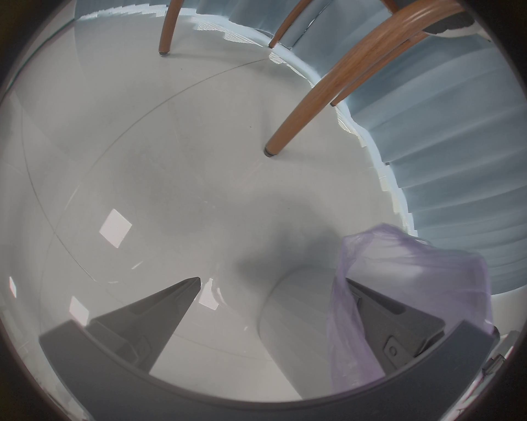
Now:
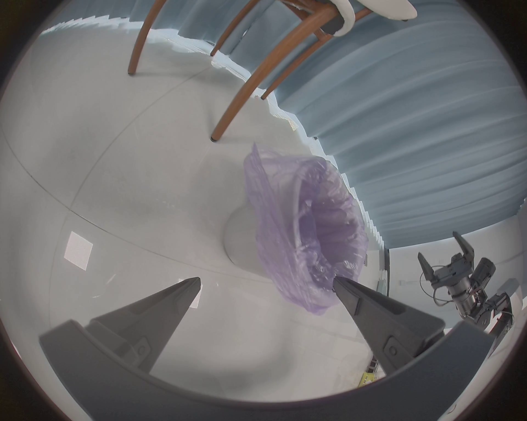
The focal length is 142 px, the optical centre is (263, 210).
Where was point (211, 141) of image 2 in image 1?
[264, 153]
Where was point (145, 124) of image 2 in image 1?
[166, 119]
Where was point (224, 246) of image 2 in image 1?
[258, 323]
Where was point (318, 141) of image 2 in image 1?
[390, 167]
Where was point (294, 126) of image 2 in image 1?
[364, 144]
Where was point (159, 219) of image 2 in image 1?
[163, 279]
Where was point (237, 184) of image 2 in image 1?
[294, 230]
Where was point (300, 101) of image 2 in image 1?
[377, 114]
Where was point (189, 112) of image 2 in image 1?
[235, 108]
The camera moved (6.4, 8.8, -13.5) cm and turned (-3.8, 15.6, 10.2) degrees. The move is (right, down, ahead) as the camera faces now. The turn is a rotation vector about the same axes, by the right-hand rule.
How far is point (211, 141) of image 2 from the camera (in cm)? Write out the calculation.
In image 1: (264, 153)
Lens distortion: too large to triangulate
Estimated depth: about 37.1 cm
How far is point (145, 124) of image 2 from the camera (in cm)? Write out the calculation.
In image 1: (166, 119)
Lens distortion: too large to triangulate
Estimated depth: about 25.6 cm
